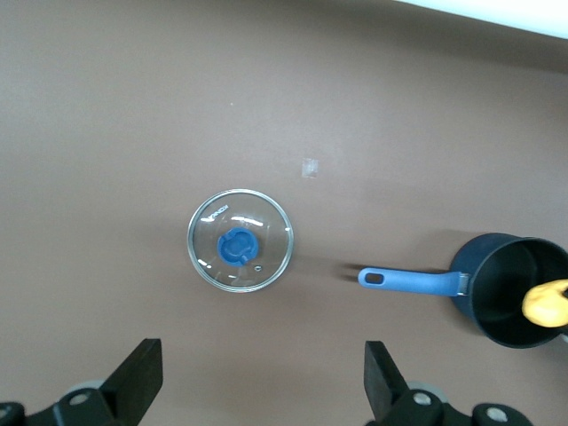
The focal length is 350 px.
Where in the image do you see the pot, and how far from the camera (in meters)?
[514, 287], 0.579 meters

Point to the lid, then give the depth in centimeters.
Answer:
(240,240), 51.7 centimeters

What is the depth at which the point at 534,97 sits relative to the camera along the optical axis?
0.55 metres

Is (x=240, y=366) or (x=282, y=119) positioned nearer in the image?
(x=282, y=119)

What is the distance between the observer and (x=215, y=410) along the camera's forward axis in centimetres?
59.7

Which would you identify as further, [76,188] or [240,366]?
[240,366]

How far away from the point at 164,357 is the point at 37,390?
0.740 feet

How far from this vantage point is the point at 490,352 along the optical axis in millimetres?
597

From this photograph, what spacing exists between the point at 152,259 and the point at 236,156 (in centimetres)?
22.0

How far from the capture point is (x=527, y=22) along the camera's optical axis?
527 millimetres

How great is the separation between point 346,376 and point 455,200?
354 mm

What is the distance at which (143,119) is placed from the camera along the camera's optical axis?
54.2 centimetres

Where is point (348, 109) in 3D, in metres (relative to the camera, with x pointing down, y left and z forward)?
(-0.171, -0.098, 0.548)

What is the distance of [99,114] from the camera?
539 mm

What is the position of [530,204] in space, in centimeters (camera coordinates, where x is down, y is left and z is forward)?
(-2.1, -40.7, 57.0)

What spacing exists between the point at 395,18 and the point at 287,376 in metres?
0.61

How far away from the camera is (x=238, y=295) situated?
22.68 inches

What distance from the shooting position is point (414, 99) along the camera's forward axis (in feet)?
1.80
